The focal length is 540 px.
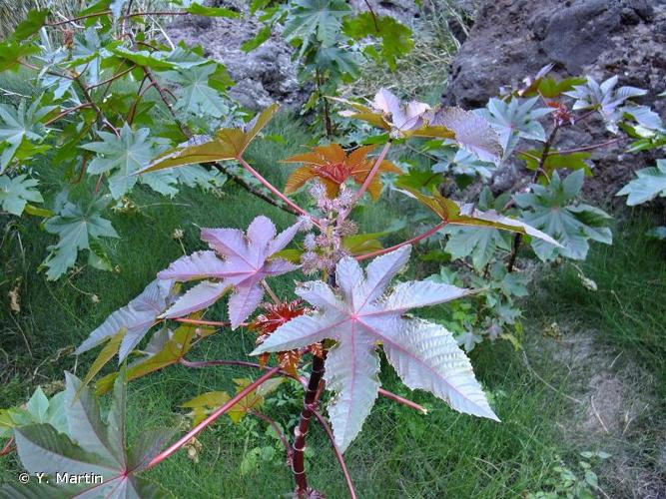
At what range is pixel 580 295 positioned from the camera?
1.86 meters

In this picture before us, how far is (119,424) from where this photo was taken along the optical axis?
599 millimetres

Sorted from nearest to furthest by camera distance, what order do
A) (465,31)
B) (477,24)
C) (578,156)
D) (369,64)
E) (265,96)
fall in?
(578,156) → (477,24) → (265,96) → (465,31) → (369,64)

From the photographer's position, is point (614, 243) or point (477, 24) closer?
point (614, 243)

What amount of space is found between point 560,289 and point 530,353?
344mm

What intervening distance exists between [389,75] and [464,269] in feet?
11.4

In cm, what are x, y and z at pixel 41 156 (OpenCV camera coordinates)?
(-138, -44, 255)

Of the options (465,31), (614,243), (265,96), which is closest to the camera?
(614,243)

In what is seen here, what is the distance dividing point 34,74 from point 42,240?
1.92 m

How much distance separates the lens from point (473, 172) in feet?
5.89

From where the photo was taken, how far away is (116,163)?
1.32 meters

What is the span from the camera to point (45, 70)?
1255mm

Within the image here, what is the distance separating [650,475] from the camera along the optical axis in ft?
4.46

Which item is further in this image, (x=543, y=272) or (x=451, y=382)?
(x=543, y=272)

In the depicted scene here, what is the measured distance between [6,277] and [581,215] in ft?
6.10

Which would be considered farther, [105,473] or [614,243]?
[614,243]

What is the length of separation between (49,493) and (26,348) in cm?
137

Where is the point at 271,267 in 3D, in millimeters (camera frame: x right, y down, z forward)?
(-78, 23, 685)

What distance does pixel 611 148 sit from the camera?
218 centimetres

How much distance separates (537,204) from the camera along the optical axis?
5.02 feet

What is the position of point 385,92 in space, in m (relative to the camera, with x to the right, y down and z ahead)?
(0.08, -0.24, 0.83)

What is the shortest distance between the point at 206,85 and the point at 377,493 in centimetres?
119

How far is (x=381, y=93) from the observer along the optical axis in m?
0.83
